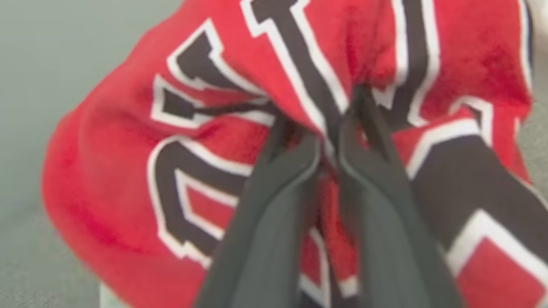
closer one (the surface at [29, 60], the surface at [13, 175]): the surface at [29, 60]
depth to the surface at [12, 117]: 658 mm
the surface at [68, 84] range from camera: 652 mm
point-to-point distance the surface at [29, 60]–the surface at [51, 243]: 299 mm
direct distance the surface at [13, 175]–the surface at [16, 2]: 281 mm
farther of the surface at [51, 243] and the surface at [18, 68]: the surface at [18, 68]
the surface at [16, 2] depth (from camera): 547 mm
